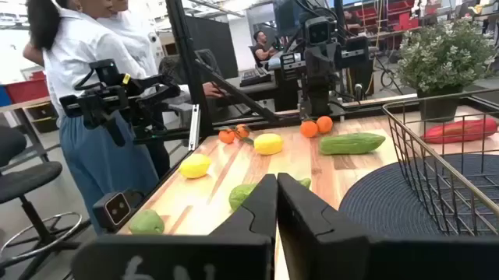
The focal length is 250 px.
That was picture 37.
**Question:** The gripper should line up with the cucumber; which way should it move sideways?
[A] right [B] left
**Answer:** A

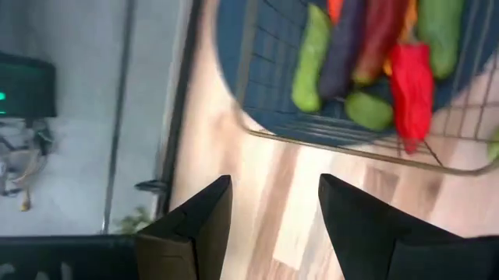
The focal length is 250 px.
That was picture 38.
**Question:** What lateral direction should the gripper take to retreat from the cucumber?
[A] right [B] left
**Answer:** B

